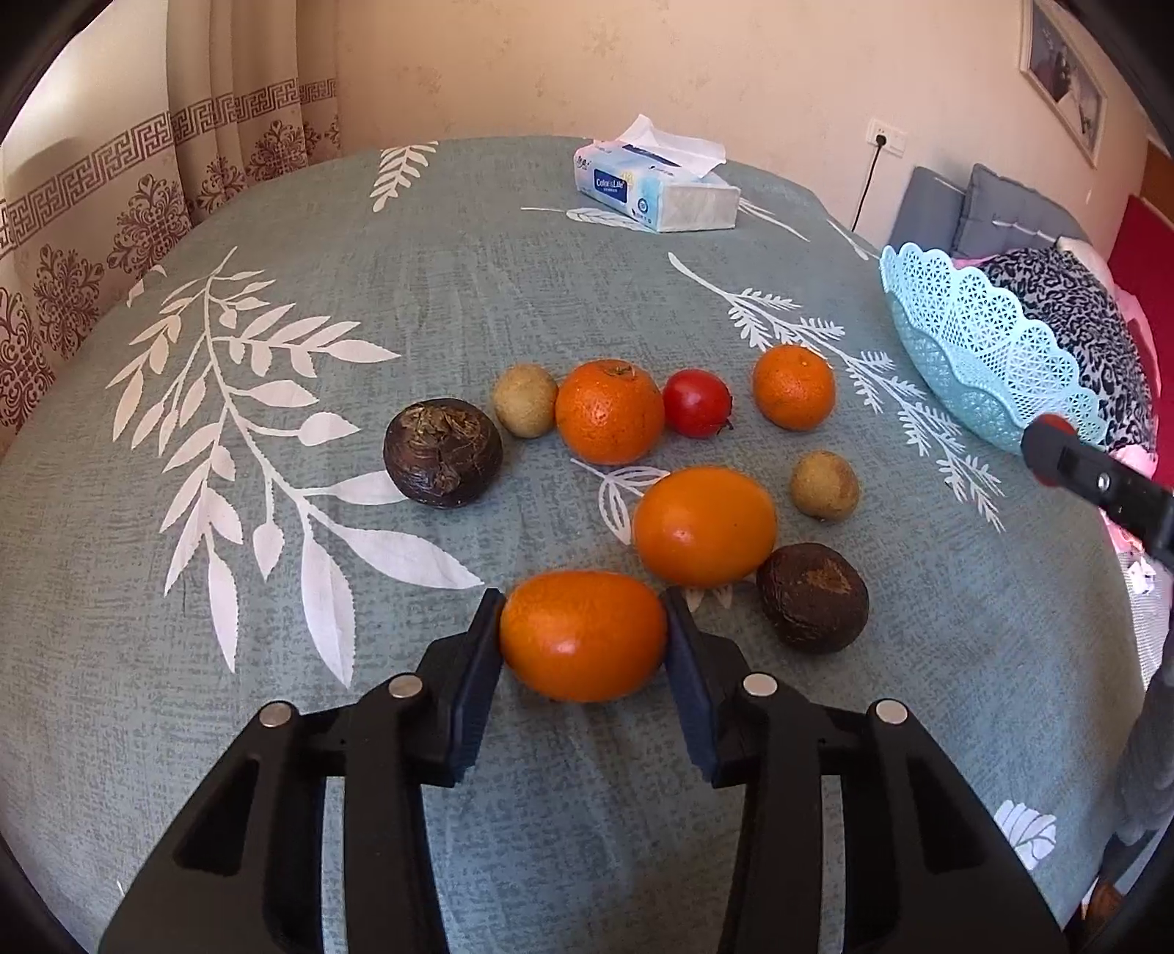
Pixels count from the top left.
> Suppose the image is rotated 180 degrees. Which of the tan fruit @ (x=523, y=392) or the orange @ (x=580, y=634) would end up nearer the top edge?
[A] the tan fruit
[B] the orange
B
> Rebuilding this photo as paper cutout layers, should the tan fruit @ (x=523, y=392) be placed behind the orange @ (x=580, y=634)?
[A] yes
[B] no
A
